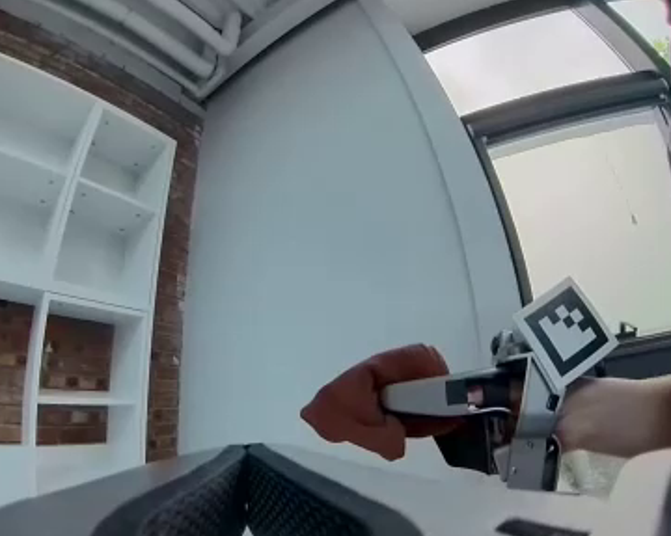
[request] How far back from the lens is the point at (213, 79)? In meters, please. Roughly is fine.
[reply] It's 1.31 meters away.
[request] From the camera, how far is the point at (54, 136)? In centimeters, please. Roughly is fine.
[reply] It's roughly 64 centimeters from the lens.
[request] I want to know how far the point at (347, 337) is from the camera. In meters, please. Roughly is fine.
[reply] I'd estimate 0.76 meters.
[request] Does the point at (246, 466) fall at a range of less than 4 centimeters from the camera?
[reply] no
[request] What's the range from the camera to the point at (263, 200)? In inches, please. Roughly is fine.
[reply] Its depth is about 42 inches.
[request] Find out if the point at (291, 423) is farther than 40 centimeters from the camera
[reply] yes
